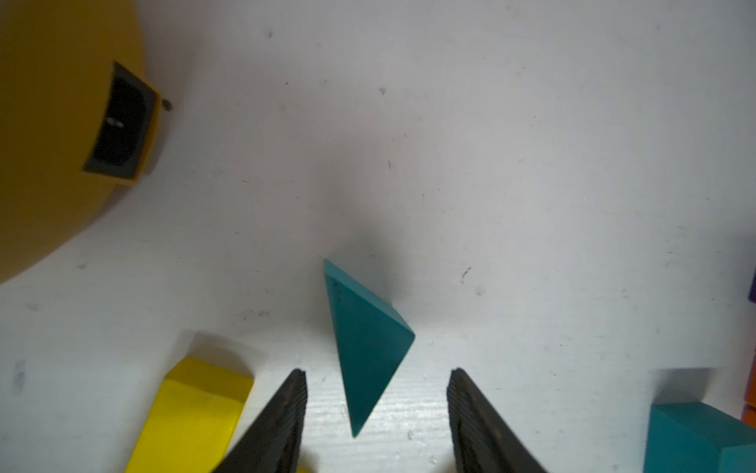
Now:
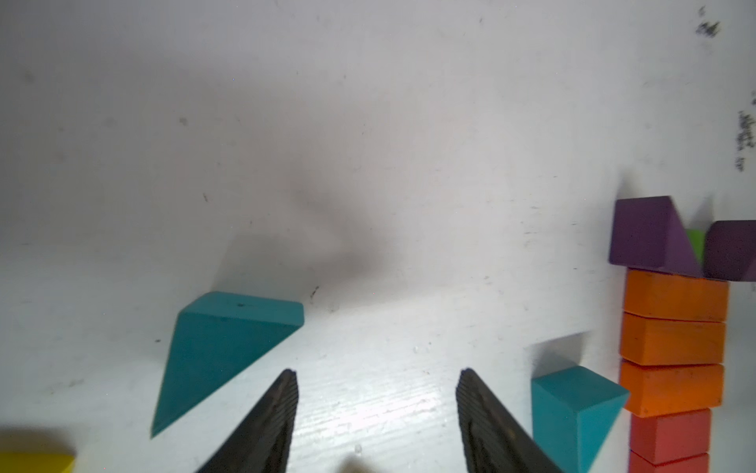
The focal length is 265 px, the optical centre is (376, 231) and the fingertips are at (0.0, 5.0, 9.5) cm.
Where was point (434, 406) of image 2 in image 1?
[555, 409]
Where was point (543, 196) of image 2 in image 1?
[692, 217]
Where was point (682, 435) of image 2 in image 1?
out of view
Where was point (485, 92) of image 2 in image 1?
[650, 102]
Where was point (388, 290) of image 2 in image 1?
[531, 284]
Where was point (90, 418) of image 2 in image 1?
[269, 349]
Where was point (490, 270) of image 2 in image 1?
[628, 283]
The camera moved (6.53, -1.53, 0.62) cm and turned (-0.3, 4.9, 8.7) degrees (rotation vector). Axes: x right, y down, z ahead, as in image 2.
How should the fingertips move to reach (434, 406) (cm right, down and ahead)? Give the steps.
Same point in image 1: (555, 409)
Lens distortion: small
With the camera's turn undone = (555, 409) rotated by (0.3, -4.9, -8.7) degrees = (546, 372)
Disparity in x = 546 - 434 = 112 px
Pixels from centre = 546 - 376 = 170 px
Depth = (focal length · move right - pixels from centre · move ahead) / disparity = (265 · 6.53 - 170 · 0.62) / 112 = (1730.45 - 105.4) / 112 = 1625.05 / 112 = 14.5 cm
Right of the camera ≈ 3.2 cm
Down from the camera ≈ 9.0 cm
From the fingertips = (right, down, depth) - fingertips = (3.2, 9.0, 14.5) - (0.0, 5.0, 9.5) = (3.2, 4.0, 5.0) cm
Would closing now pinch that exact spot? no
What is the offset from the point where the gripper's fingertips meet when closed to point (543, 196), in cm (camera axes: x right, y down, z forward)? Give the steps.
Same point in image 1: (692, 217)
Lens distortion: small
With the camera's turn undone = (692, 217) rotated by (0.3, -4.9, -8.7) degrees = (637, 175)
Disparity in x = 637 - 543 = 94 px
Pixels from centre = 637 - 376 = 261 px
Depth = (focal length · move right - pixels from centre · move ahead) / disparity = (265 · 6.53 - 261 · 0.62) / 94 = (1730.45 - 161.82) / 94 = 1568.63 / 94 = 16.7 cm
Right of the camera = (x - centre x) · depth / focal length = (543 - 376) · 16.7 / 265 = 10.5 cm
Down from the camera = (y - centre y) · depth / focal length = (196 - 231) · 16.7 / 265 = -2.2 cm
From the fingertips = (right, down, depth) - fingertips = (10.5, -2.2, 16.7) - (0.0, 5.0, 9.5) = (10.5, -7.2, 7.2) cm
Would closing now pinch that exact spot? no
